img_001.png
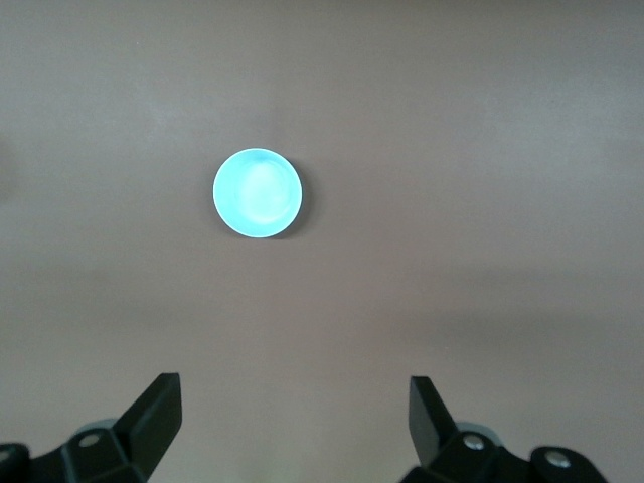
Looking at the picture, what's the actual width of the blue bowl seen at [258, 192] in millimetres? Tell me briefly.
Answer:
Just about 123 mm.
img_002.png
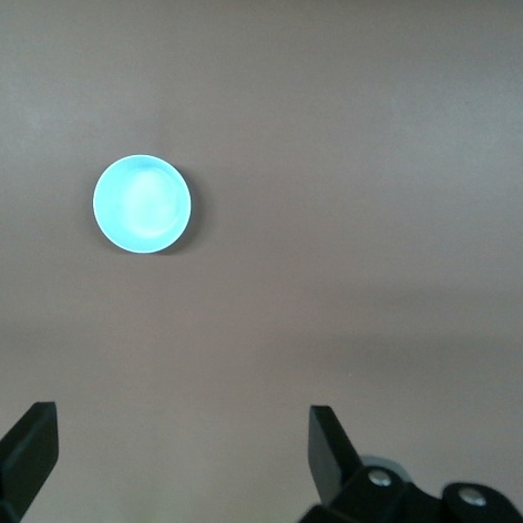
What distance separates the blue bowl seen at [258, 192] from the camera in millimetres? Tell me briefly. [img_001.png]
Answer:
Somewhere near 563 mm.
